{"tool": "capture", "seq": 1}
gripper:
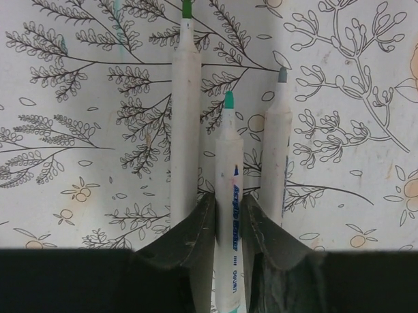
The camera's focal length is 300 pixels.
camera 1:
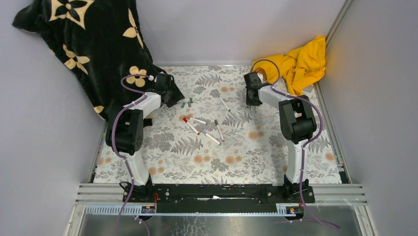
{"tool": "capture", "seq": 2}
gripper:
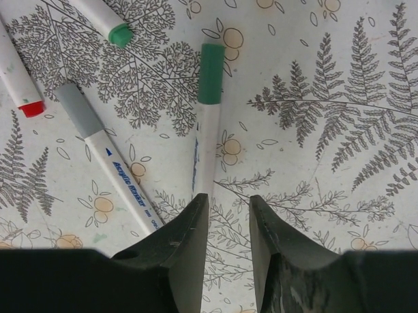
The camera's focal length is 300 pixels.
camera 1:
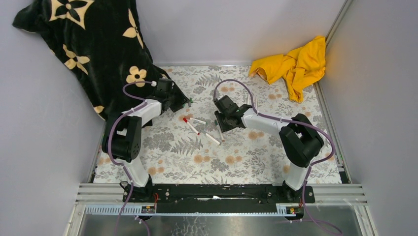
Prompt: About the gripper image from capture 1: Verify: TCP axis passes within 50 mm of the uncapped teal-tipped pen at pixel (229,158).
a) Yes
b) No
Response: a

